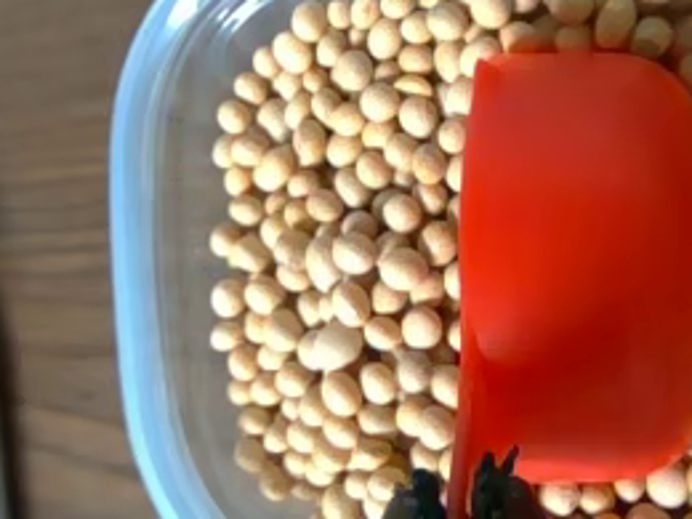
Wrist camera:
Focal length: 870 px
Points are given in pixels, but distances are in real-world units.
Straight-line distance, the spot at (142, 166) to the spot at (22, 192): 14.5 centimetres.
When the spot at (357, 264) and the spot at (107, 288) are compared by distance to the camera, the closer is the spot at (357, 264).
Along the camera's viewing axis, the spot at (22, 192) is 28.3 centimetres out.
From the camera's viewpoint, the farther of the spot at (30, 206) and the spot at (142, 166) is the spot at (30, 206).
Along the camera's viewing axis, the spot at (440, 299) is 14.4 centimetres out.
The camera depth at the spot at (206, 480) is 15.5 centimetres.
